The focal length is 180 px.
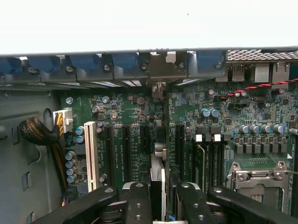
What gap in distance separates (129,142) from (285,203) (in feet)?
0.674

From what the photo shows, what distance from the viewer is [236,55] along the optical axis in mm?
148

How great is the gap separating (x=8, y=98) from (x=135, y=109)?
0.118m

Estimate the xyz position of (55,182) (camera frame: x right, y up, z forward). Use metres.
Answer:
(-0.106, -0.077, 0.208)

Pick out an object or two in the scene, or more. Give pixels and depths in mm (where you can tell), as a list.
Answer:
- CPU socket [256, 175]: 217 mm
- green motherboard [121, 109]: 212 mm
- gpu [157, 173]

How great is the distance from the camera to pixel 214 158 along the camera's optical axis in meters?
0.215

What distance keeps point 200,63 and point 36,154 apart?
169mm

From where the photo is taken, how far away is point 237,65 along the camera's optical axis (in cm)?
18.8

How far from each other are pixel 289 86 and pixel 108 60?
0.217m

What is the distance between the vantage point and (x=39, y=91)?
179 mm

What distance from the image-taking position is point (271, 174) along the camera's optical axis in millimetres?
219

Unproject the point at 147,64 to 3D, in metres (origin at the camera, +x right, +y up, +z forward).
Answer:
(-0.001, 0.027, 0.100)

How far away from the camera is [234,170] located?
8.60 inches

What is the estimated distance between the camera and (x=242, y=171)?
216mm

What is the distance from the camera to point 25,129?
0.144 metres

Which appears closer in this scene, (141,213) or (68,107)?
(141,213)

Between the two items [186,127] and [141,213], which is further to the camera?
[186,127]
